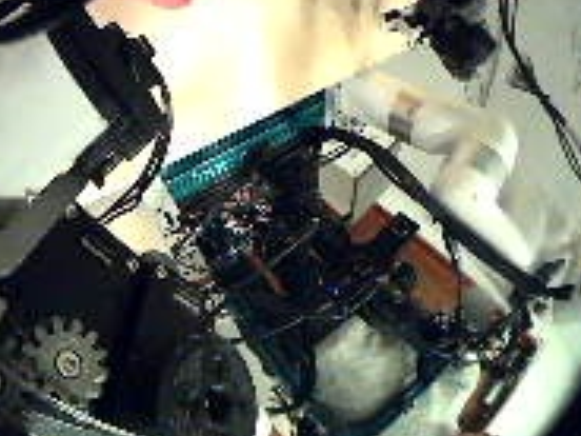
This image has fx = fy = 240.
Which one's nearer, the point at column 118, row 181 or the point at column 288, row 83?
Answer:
The point at column 118, row 181
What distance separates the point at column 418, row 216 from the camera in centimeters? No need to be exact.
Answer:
149 cm
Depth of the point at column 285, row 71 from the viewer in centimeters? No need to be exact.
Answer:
26 cm
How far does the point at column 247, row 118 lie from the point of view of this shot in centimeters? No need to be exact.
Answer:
27 cm
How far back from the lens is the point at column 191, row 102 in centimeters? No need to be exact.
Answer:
21 cm
